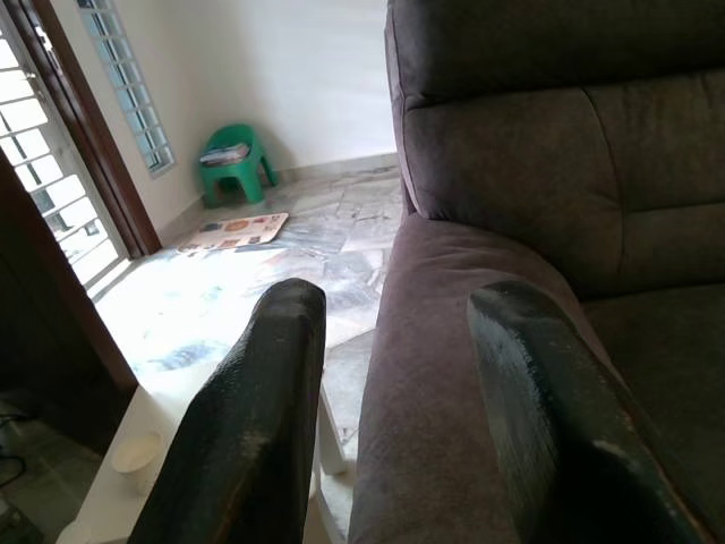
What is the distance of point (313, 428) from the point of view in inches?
3.34

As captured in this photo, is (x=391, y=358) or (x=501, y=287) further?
(x=391, y=358)

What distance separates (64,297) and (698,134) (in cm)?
103.7

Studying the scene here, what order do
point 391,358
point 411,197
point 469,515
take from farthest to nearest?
point 411,197
point 391,358
point 469,515

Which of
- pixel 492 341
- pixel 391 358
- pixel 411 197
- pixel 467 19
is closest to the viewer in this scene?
pixel 492 341

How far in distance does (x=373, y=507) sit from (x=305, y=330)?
308 mm

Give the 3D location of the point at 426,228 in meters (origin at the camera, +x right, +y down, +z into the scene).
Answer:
(0.096, -0.067, 0.725)

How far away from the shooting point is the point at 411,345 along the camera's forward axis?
1.553ft

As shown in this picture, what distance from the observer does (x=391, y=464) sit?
0.356m

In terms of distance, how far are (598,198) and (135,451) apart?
2.500ft

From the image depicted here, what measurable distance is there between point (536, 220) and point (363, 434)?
0.426m

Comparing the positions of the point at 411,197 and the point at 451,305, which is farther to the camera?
the point at 411,197

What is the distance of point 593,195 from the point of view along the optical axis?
65.9 centimetres

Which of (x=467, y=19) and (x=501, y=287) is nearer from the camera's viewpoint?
(x=501, y=287)

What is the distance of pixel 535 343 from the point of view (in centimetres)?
7.0

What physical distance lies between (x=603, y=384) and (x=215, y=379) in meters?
0.055

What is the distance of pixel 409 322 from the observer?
0.516 meters

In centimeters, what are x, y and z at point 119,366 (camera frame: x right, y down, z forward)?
(-46.7, 18.2, 86.1)

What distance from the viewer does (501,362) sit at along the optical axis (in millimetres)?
81

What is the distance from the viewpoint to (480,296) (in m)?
0.097

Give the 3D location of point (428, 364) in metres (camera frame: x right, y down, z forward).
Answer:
(0.060, 0.089, 0.435)

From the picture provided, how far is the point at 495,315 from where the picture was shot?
0.085 meters

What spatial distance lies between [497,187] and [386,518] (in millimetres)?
495
